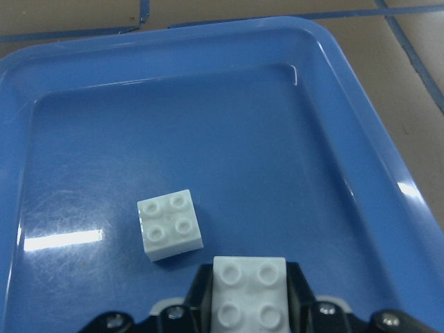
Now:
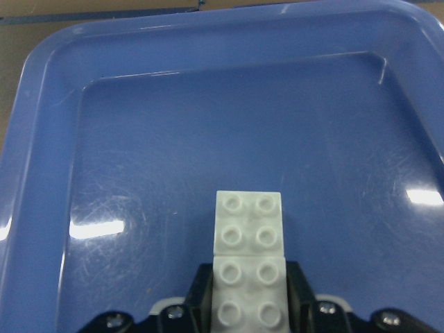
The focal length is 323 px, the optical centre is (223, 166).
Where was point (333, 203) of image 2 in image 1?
[241, 190]
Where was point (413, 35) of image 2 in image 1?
[312, 48]
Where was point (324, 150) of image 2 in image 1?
[238, 147]
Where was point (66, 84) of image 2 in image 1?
[20, 98]
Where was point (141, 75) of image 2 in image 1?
[87, 88]
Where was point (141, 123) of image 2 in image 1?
[86, 129]
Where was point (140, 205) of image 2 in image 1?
[82, 198]
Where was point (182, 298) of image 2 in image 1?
on the gripper
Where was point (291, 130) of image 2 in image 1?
[212, 131]
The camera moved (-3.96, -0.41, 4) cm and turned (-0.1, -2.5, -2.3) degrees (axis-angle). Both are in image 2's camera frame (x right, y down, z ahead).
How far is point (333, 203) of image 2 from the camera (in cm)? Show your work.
Match in image 1: (241, 190)
Lens distortion: small
Corrected for the turn = (241, 190) rotated by (0.1, 2.5, 2.3) degrees = (254, 191)
Shift in x = 254 - 333 = -79 px
Pixels from centre = 254 - 223 = 31 px
Depth = (focal length * move right - pixels from centre * move ahead) / shift = (323 * (-3.96) - 31 * 4) / (-79) = (-1279.08 - 124) / (-79) = -1403.08 / (-79) = 17.8 cm
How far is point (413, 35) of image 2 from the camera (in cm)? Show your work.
Match in image 1: (312, 48)
Lens distortion: small
Corrected for the turn = (312, 48) rotated by (0.1, 2.5, 2.3) degrees = (332, 50)
Shift in x = 332 - 413 = -81 px
Pixels from centre = 332 - 223 = 109 px
Depth = (focal length * move right - pixels from centre * move ahead) / shift = (323 * (-3.96) - 109 * 4) / (-81) = (-1279.08 - 436) / (-81) = -1715.08 / (-81) = 21.2 cm
